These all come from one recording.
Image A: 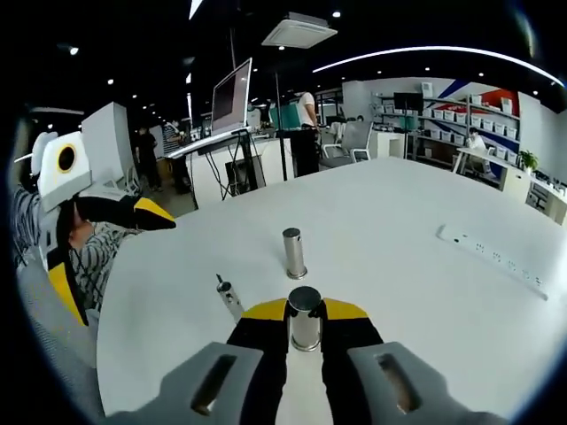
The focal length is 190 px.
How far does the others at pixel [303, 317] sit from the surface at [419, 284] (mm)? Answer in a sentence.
Between the surface at [419, 284] and the others at pixel [303, 317], the distance is 174 mm.
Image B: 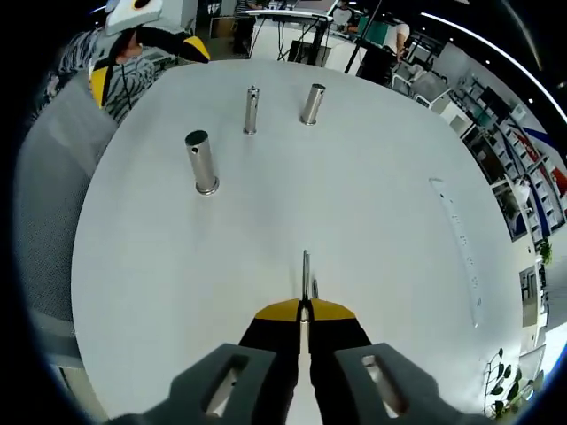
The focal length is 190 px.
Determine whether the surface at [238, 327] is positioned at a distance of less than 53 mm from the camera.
No.
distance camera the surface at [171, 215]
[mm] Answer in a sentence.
In camera coordinates, the surface at [171, 215] has a depth of 157 mm.
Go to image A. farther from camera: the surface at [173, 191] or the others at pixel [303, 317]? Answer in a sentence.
Comparing the surface at [173, 191] with the others at pixel [303, 317], the object at greater depth is the surface at [173, 191].
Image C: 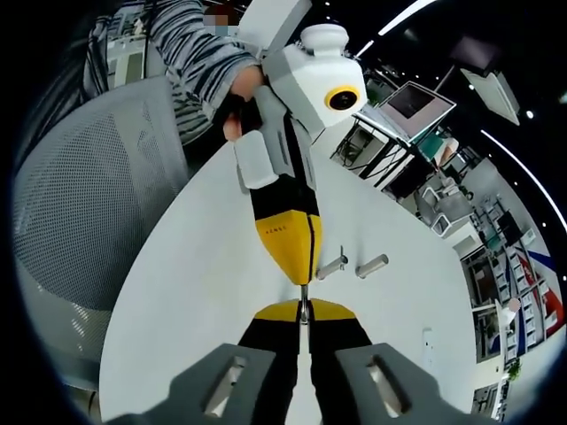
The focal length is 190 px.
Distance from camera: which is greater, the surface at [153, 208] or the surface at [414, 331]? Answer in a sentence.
Of the surface at [153, 208] and the surface at [414, 331], the more remote from the camera is the surface at [414, 331].
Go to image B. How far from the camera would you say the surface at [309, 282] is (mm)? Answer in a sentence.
The camera is separated from the surface at [309, 282] by 161 mm.
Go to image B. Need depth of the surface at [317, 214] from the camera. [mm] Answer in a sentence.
The camera is separated from the surface at [317, 214] by 194 mm.
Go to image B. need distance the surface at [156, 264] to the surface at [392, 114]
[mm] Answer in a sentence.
In the real scene, the surface at [156, 264] and the surface at [392, 114] are separated by 550 mm, point to point.
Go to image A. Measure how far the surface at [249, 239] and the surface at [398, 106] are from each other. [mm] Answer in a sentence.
The segment joining the surface at [249, 239] and the surface at [398, 106] has a length of 4098 mm.
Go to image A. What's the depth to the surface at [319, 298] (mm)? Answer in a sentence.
The range from the camera to the surface at [319, 298] is 106 mm.
